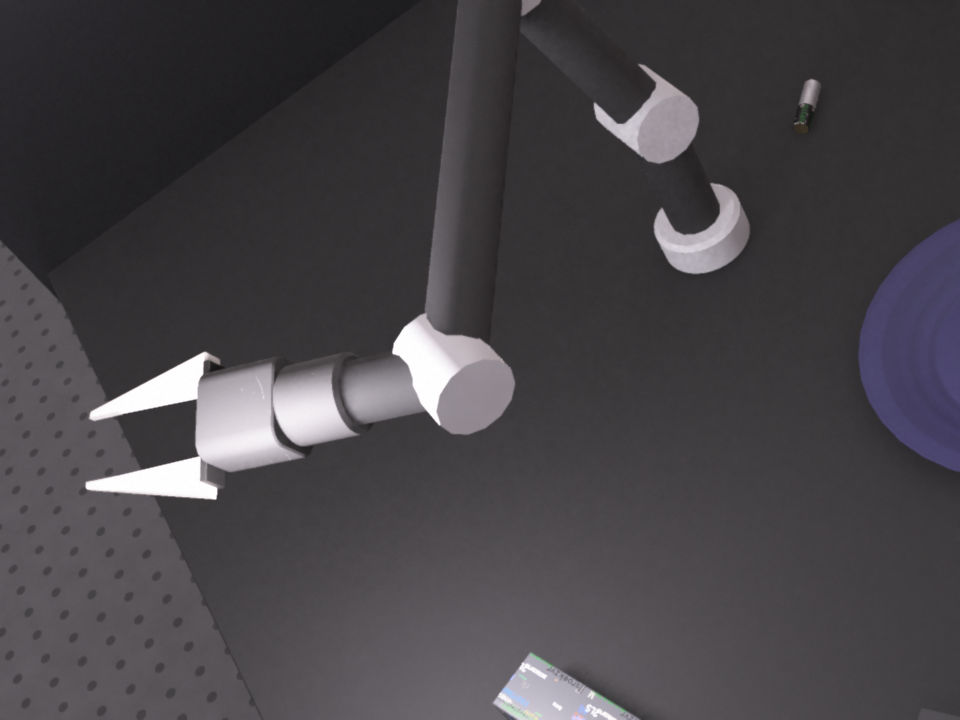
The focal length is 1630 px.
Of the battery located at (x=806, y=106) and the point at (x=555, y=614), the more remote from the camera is the battery located at (x=806, y=106).
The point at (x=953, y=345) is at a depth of 1.19 meters.
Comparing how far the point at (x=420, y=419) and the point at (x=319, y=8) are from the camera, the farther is the point at (x=319, y=8).
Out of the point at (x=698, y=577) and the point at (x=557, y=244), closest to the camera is the point at (x=698, y=577).
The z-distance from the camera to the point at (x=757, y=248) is 1.33 meters.
